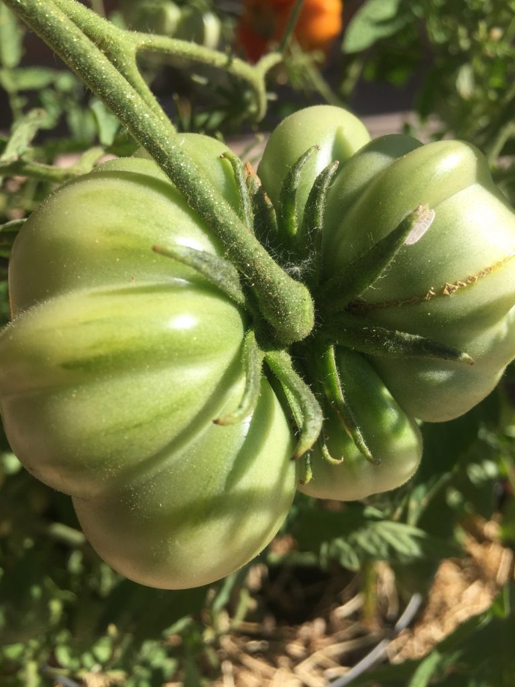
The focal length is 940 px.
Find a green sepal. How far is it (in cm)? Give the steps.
Position in the image: (389, 341)
Opposite edges: (332, 327), (473, 361)
Size in the image = sqrt((473 - 332)^2 + (361 - 327)^2) = 145 px
Actual size ≈ 2.9 cm
Distance = focal length * actual size / size in the image = 940 * 2.9 / 145 = 18.8 cm
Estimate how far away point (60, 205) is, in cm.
18.1
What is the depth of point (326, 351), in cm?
19.3
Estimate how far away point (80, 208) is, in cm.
17.9
